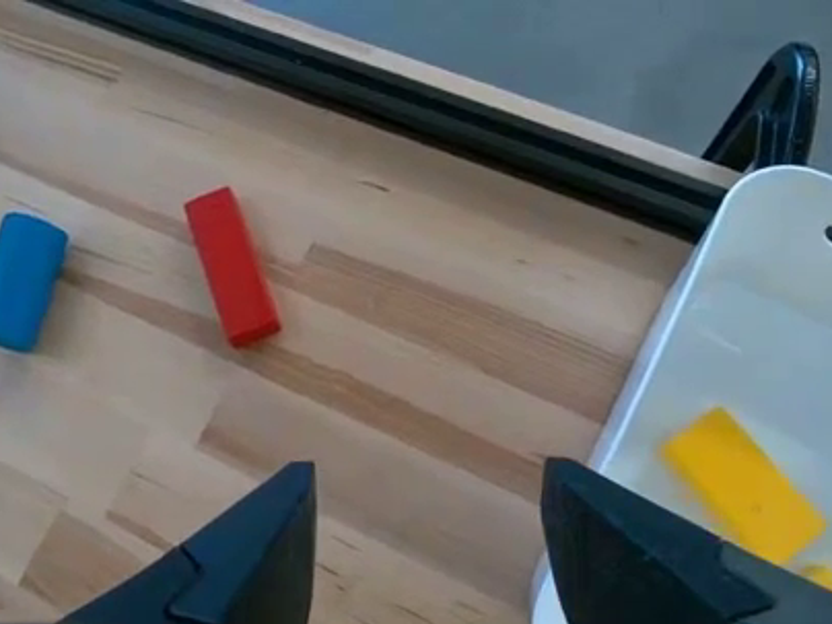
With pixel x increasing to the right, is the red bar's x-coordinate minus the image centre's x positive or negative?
negative
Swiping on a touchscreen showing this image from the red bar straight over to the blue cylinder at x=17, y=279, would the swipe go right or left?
left
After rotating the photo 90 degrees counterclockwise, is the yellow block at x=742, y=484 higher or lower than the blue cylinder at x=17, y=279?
higher
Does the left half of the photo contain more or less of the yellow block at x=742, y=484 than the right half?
less
